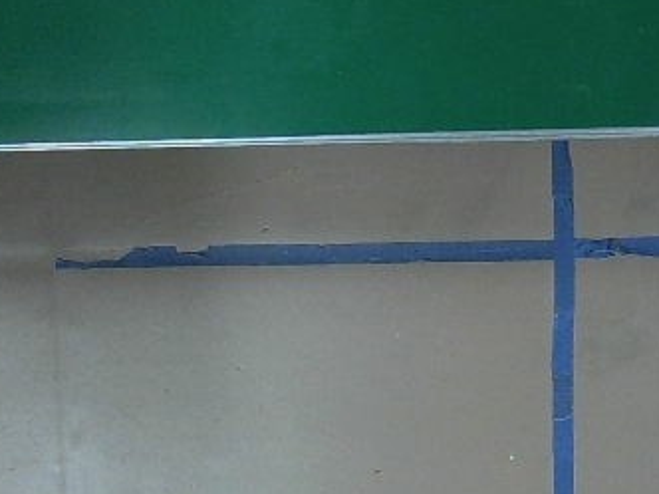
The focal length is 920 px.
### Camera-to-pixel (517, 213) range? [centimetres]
45.1 cm

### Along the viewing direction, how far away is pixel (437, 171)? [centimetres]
45.3 cm

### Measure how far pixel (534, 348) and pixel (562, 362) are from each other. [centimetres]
1.6 cm

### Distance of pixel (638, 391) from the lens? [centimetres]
44.6 cm

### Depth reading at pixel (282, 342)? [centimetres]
45.9 cm

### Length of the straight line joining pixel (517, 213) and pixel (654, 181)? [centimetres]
6.9 cm

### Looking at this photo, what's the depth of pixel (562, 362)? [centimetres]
44.9 cm

